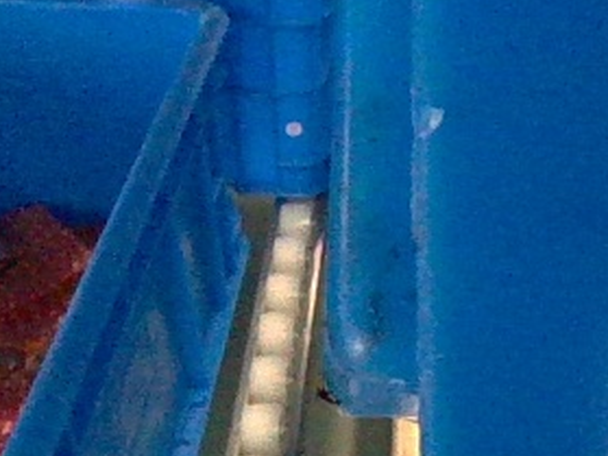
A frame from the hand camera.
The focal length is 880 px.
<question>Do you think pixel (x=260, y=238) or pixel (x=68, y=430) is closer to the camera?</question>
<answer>pixel (x=68, y=430)</answer>
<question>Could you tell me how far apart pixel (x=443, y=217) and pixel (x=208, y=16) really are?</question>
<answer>approx. 18.0 inches</answer>
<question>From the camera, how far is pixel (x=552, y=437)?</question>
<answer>approx. 2.4 inches</answer>
